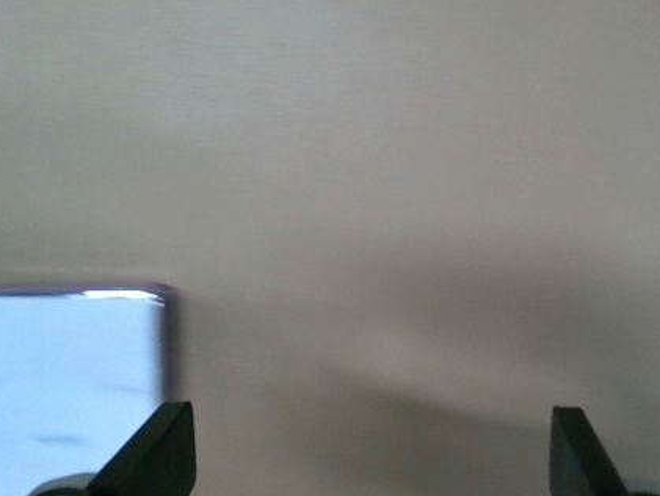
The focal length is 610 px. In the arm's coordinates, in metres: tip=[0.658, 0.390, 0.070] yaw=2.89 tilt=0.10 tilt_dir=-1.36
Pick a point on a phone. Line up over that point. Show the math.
Phone: at (65, 366)
Going straight down, the gripper lands at: (399, 346)
Gap right in the image ≈ -0.128 m
Gap up in the image ≈ -0.005 m
Image right, in the arm's axes = (cos(yaw), sin(yaw)) = (cos(2.89), sin(2.89)) = (-0.969, 0.249)
Image up, in the arm's axes = (-sin(yaw), cos(yaw)) = (-0.249, -0.969)
Move = gap right · image right + gap up · image up = -0.128 · (-0.969, 0.249) + (-0.005) · (-0.249, -0.969) = (0.125, -0.027) m
Target = tip + move = (0.658, 0.390) + (0.125, -0.027) = (0.783, 0.363) m
Distance to move = √(0.125² + (-0.027)²) = 0.128 m
Already lined up (within 0.02 m)? 0.128 ≥ 0.02, so no
